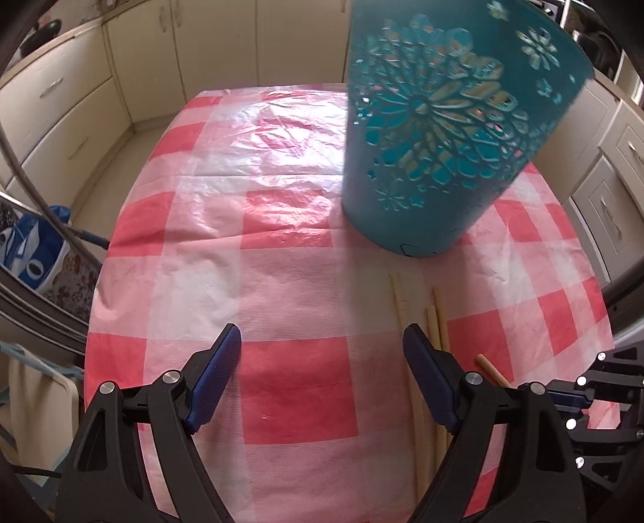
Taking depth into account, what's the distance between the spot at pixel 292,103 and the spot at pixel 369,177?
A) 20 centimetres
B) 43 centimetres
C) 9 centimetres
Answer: A
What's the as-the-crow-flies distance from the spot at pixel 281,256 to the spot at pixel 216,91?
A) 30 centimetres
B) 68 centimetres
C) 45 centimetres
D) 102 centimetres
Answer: A
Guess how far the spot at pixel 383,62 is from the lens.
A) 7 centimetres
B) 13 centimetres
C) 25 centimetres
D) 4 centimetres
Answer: A
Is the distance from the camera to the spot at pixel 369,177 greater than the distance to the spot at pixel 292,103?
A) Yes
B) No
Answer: B
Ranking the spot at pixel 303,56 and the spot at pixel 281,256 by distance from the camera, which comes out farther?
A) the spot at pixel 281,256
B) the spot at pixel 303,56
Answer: B
